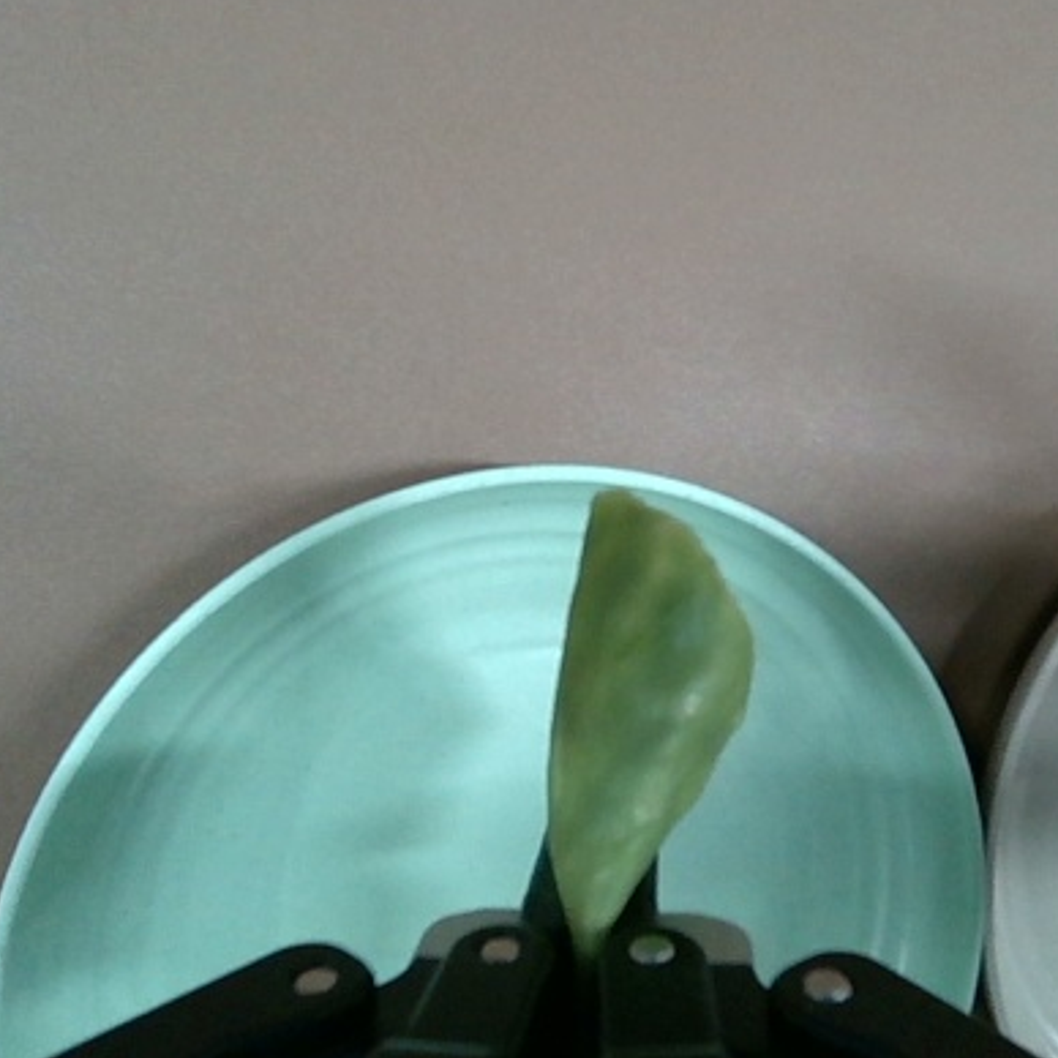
length the green leaf please about 5.2 centimeters
Quick check: width of the green leaf? about 2.3 centimeters
